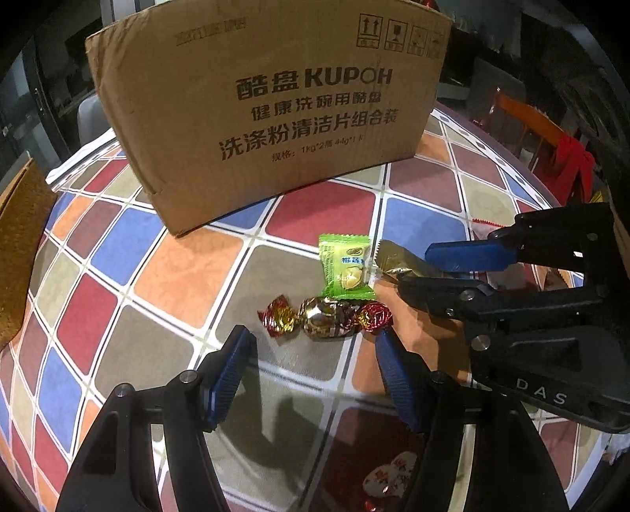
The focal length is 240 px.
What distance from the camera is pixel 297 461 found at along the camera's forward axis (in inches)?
3.46

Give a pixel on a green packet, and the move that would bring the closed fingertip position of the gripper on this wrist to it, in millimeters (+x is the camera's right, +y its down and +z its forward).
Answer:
(347, 265), offset (19, -36, -2)

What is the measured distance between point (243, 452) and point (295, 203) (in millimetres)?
160

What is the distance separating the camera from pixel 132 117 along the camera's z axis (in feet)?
0.239

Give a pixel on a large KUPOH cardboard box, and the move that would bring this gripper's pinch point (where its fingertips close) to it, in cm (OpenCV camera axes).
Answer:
(272,99), offset (-2.1, -12.5, -2.5)

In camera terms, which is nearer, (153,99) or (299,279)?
(153,99)

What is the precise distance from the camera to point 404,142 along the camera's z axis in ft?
0.598

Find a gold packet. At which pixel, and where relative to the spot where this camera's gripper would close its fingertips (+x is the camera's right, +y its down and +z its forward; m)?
(398, 262), offset (0.048, -0.038, -0.002)

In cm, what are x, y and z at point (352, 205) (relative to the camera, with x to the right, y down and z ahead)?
(3.0, -4.5, 17.0)

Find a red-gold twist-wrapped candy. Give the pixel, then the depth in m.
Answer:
(325, 317), 0.111 m

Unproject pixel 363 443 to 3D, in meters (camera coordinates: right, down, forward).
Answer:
(0.025, 0.085, 0.092)

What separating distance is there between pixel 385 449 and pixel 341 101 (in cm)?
19.6

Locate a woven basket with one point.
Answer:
(20, 252)

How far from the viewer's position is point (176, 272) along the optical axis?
14.1 centimetres

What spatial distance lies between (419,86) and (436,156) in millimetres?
100

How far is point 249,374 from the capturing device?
0.111 m

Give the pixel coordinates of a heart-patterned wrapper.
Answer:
[390,477]

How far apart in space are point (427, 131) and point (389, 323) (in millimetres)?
263

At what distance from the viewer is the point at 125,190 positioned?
19.2 cm

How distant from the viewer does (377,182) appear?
0.186 meters

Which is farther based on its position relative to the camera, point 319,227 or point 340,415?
point 319,227

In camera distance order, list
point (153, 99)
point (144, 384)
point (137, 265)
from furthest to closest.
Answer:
1. point (137, 265)
2. point (144, 384)
3. point (153, 99)

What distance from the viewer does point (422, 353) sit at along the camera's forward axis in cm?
11.5
